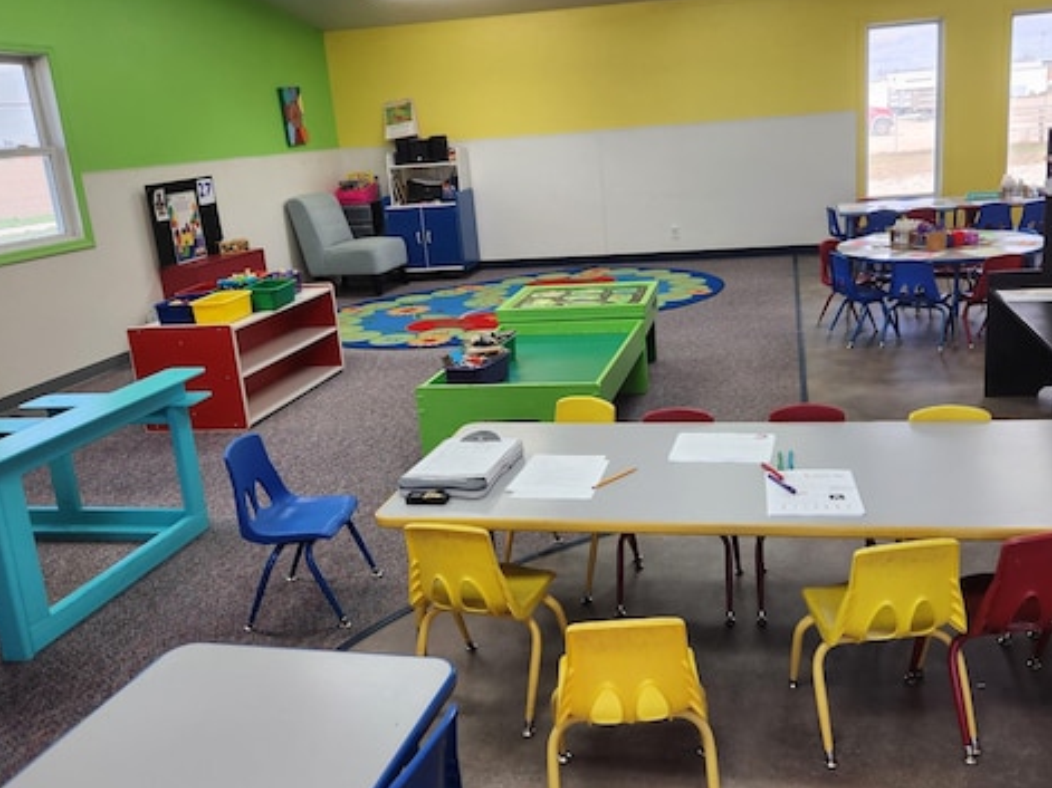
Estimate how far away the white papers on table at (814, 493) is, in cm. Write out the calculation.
Opposite edges: (765, 493), (859, 493)
True span ≈ 28.3 cm
Span in pixels = 859 − 765 = 94 px
Focal length ≈ 910 px
Depth = focal length × true span ÷ span in pixels = 910 × 28.3 ÷ 94 = 274.0 cm
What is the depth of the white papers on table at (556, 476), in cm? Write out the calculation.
Opposite edges: (514, 476), (603, 478)
True span ≈ 29.3 cm
Span in pixels = √((603 − 514)² + (478 − 476)²) = 89 px
Depth = focal length × true span ÷ span in pixels = 910 × 29.3 ÷ 89 = 299.6 cm
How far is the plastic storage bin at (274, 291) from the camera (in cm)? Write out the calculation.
Opposite edges: (250, 289), (298, 289)
True span ≈ 34.8 cm
Span in pixels = 298 − 250 = 48 px
Depth = focal length × true span ÷ span in pixels = 910 × 34.8 ÷ 48 = 659.7 cm
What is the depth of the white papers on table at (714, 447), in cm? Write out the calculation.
Opposite edges: (671, 447), (774, 448)
True span ≈ 35.7 cm
Span in pixels = √((774 − 671)² + (448 − 447)²) = 103 px
Depth = focal length × true span ÷ span in pixels = 910 × 35.7 ÷ 103 = 315.4 cm
